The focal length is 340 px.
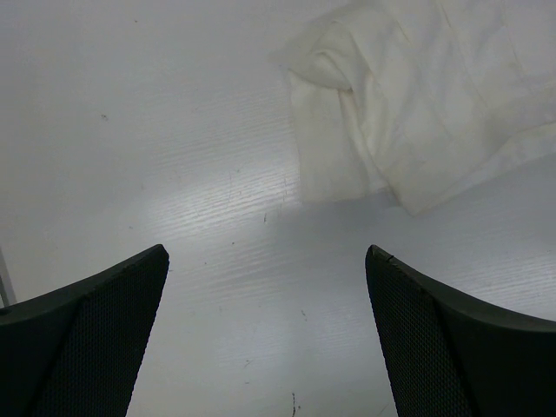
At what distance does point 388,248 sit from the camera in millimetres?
330

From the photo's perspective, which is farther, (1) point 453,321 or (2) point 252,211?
(2) point 252,211

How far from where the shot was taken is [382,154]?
1.061 ft

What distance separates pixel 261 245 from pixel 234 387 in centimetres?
15.3

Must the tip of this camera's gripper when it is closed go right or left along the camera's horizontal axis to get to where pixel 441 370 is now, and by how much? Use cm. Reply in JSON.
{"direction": "right", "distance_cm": 4.4}

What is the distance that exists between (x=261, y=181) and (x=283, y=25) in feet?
0.49

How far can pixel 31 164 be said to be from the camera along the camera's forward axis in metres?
0.36

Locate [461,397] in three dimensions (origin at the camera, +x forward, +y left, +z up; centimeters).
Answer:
(7.1, -3.9, -3.9)

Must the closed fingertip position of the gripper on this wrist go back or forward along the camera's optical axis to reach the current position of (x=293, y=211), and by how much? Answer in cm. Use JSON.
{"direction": "forward", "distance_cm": 18.6}

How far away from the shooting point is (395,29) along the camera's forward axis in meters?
0.32

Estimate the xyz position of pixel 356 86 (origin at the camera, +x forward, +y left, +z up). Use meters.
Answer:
(0.322, -0.074, 0.119)

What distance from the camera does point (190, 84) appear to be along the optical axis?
33.6cm

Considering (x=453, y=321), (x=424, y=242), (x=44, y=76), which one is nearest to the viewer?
(x=453, y=321)

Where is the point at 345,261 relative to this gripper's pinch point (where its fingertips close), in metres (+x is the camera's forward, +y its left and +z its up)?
(0.184, -0.072, -0.032)

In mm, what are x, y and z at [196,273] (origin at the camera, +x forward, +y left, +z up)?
(348, 83, -63)

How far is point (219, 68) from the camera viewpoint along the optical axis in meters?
0.33

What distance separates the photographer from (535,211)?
31.5cm

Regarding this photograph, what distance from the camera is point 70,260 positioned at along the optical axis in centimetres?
36.0

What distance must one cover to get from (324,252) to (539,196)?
20.6 cm

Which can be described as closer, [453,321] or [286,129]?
[453,321]

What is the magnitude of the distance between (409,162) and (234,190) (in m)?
0.17

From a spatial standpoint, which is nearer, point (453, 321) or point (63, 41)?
point (453, 321)

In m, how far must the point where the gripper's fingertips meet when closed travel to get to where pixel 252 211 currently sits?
0.19

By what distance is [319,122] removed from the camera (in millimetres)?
327

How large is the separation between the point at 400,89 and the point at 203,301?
11.18 inches

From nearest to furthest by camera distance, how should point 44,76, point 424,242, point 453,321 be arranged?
1. point 453,321
2. point 424,242
3. point 44,76

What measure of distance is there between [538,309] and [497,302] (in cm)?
3.8
